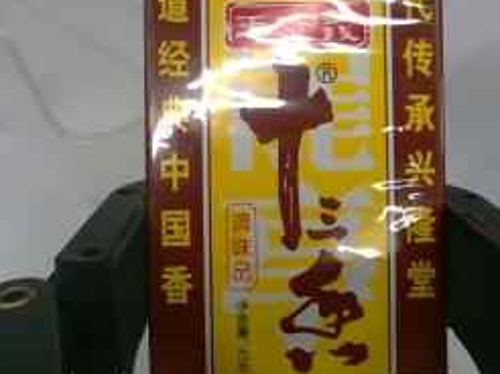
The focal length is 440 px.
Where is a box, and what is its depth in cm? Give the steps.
Position in the image: (297, 157)
Edge pixels: (147, 163), (441, 160)
Span in the image = sqrt((441 - 147)**2 + (163 - 160)**2) = 294 px
Actual span ~ 5.3 cm
Distance = focal length * actual span / span in the image = 440 * 5.3 / 294 = 7.9 cm
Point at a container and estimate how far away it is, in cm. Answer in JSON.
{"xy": [27, 9], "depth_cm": 19.3}
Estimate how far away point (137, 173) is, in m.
0.180
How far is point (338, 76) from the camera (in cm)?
7.9
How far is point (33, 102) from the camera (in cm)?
14.5
